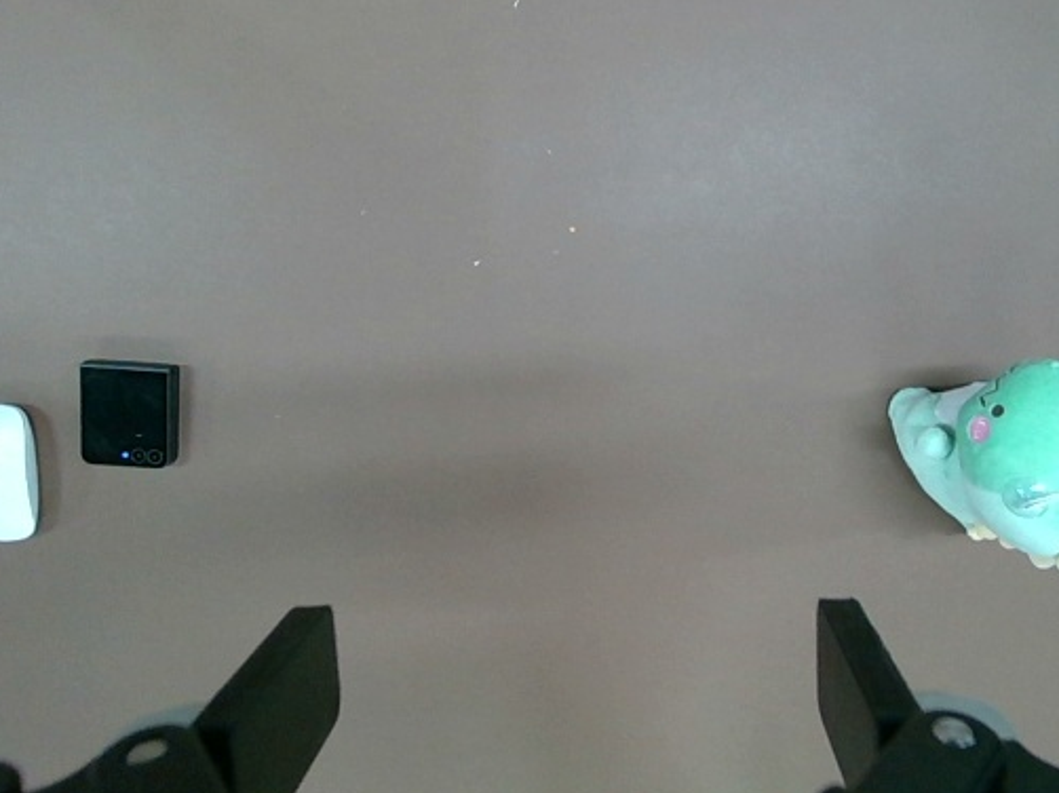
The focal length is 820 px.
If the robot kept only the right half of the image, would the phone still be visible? No
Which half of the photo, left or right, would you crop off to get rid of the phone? Left
